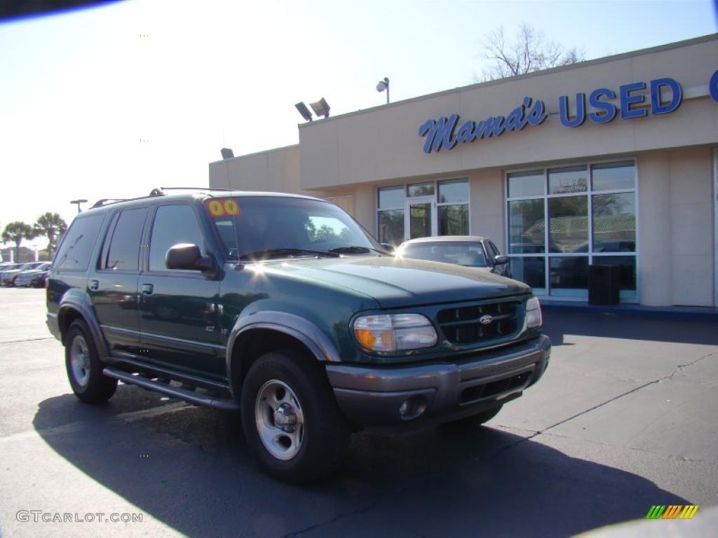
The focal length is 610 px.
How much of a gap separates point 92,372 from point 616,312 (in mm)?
10262

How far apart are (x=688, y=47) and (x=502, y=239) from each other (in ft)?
19.3

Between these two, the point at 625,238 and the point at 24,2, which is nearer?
the point at 24,2

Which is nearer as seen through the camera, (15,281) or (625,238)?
(625,238)

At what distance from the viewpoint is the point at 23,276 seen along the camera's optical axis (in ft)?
129

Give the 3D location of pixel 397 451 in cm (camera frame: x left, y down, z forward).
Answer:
(-29, 138, 466)

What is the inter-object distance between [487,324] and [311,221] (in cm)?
192

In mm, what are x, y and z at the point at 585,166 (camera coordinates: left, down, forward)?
(-5300, -2400, 14367)

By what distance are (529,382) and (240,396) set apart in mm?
1997

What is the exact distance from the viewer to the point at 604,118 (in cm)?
1298

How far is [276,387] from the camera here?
404cm

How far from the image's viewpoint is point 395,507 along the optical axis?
12.0 ft

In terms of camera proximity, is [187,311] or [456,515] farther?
[187,311]

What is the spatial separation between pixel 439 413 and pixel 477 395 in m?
0.35

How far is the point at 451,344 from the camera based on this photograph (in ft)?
12.2

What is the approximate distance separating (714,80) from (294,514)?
11904 mm

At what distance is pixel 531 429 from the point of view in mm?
5086

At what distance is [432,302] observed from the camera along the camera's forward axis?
3717 mm

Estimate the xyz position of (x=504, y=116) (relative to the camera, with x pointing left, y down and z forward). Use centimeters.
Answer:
(-347, -364, 1466)

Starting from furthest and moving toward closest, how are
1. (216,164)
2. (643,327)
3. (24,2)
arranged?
(216,164) → (643,327) → (24,2)

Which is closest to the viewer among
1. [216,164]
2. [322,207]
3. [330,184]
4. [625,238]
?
[322,207]

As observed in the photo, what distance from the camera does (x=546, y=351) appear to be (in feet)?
14.2

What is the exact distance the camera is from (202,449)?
480 centimetres
